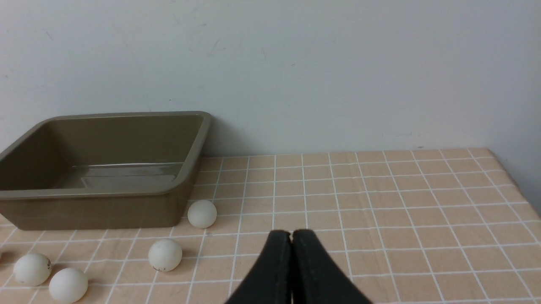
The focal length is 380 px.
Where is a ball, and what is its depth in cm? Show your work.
Position in the image: (201, 210)
Edges: (191, 224), (212, 203)
Span in pixels = √((212 − 191)² + (224 − 203)²) = 30 px
True span ≈ 4.0 cm
Distance from the camera = focal length × true span / span in pixels = 380 × 4.0 / 30 = 50.7 cm
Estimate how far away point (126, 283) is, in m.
0.469
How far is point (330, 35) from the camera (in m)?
0.579
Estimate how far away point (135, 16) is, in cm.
57.9
